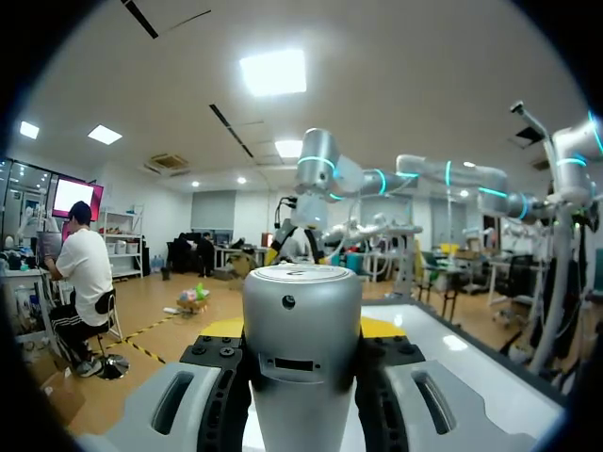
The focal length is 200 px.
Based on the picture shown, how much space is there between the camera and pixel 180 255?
4.691 meters

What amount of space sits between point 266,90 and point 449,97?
206.6cm

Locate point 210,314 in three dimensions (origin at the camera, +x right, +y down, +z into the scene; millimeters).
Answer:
(-1276, 1092, 2281)

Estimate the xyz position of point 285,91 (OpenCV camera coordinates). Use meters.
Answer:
(-0.221, -1.519, 1.749)

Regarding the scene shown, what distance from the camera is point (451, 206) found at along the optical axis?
157.91 inches

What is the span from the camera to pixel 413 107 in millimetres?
1831

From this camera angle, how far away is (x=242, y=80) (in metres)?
1.552

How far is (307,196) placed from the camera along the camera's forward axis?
47.6 cm

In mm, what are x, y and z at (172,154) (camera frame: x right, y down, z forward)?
(-2607, -1528, 3043)

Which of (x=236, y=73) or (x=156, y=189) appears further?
(x=156, y=189)

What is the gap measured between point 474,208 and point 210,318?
6.048 metres

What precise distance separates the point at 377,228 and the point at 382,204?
3.695m

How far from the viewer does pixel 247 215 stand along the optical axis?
5296 millimetres

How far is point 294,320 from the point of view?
0.069 meters

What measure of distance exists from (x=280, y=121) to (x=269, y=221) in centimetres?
315.5

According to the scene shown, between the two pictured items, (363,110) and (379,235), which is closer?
(379,235)

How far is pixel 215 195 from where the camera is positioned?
5328 mm

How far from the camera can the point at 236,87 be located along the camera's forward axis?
164.3 centimetres

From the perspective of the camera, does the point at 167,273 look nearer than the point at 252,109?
No

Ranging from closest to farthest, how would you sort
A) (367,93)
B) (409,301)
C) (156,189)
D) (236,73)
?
1. (409,301)
2. (236,73)
3. (367,93)
4. (156,189)

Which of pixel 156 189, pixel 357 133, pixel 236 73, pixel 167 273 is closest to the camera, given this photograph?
pixel 236 73

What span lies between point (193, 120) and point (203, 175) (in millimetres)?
2258

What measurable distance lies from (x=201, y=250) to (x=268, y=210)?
2.132 metres
